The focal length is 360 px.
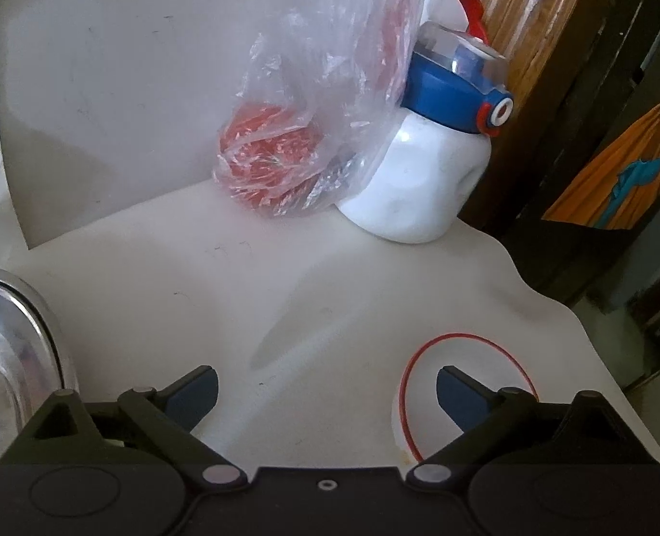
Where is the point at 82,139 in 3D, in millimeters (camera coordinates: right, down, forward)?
(-147, -79, 169)

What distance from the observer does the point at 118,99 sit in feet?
0.560

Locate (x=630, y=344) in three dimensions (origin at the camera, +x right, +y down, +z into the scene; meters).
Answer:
(1.560, 0.369, 1.349)

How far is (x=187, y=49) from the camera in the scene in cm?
18.0

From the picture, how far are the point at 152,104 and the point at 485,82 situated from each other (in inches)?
8.09

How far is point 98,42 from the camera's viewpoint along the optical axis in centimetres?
13.6

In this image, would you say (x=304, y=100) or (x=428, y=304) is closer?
(x=304, y=100)

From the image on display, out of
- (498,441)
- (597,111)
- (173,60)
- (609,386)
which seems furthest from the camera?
(597,111)

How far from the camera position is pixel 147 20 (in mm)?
147

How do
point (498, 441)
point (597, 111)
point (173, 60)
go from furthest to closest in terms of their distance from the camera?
point (597, 111) > point (173, 60) > point (498, 441)

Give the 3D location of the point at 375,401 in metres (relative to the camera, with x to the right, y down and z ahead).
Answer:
(0.024, 0.070, 0.181)

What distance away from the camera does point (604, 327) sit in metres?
1.352

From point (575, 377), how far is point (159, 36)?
371mm

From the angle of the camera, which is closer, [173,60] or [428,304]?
[173,60]

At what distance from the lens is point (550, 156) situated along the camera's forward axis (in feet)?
1.445

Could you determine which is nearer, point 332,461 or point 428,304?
point 332,461

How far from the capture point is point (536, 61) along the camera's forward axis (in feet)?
0.747

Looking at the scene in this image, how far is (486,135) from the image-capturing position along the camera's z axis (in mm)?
211

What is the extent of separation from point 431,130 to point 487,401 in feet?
0.540

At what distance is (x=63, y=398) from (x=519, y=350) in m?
0.263

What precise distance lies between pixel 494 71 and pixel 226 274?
0.210 meters

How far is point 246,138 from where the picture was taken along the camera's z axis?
0.680ft

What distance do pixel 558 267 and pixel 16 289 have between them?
996 mm
